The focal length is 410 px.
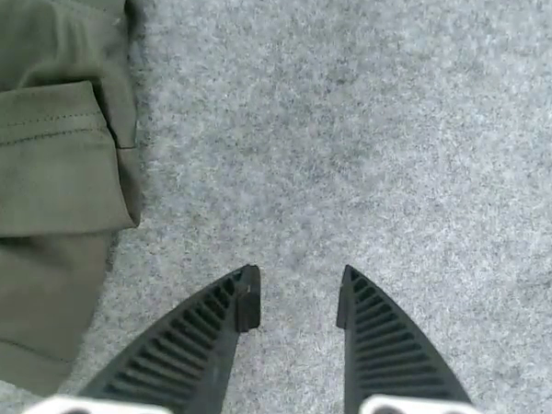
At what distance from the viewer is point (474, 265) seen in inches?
8.86

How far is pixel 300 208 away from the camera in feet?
0.681

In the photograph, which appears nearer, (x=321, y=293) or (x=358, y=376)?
(x=358, y=376)

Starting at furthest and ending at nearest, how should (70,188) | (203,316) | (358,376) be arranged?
(70,188), (203,316), (358,376)

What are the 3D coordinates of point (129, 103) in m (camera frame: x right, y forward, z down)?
(-0.063, 0.182, -0.045)

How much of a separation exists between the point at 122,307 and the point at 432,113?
0.182m

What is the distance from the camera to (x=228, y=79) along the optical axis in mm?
198

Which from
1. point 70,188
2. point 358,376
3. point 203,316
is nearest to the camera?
point 358,376

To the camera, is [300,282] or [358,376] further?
[300,282]

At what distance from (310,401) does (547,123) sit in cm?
19.9

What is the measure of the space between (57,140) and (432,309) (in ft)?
0.656

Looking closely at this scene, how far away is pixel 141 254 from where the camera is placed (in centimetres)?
19.8

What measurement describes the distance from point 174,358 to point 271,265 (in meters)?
0.118

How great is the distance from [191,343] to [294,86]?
143mm

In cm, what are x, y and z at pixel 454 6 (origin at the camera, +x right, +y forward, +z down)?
(9.2, 21.2, -10.3)

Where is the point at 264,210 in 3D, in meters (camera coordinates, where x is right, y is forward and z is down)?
(-0.006, 0.205, 0.002)

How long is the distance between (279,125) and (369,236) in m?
0.074

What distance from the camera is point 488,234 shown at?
22.5 centimetres

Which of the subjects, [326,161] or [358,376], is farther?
[326,161]

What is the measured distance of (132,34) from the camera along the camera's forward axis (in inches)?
7.51

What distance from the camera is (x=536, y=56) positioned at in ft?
0.726

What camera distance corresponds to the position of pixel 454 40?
213 millimetres

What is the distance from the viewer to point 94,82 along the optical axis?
0.175 m
